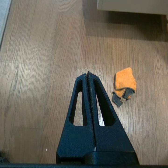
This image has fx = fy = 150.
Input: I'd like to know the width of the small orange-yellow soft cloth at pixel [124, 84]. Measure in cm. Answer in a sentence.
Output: The small orange-yellow soft cloth at pixel [124, 84] is roughly 10.1 cm across.
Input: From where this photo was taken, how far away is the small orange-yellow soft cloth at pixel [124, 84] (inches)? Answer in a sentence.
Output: From where the picture was taken, the small orange-yellow soft cloth at pixel [124, 84] is about 26.0 in away.
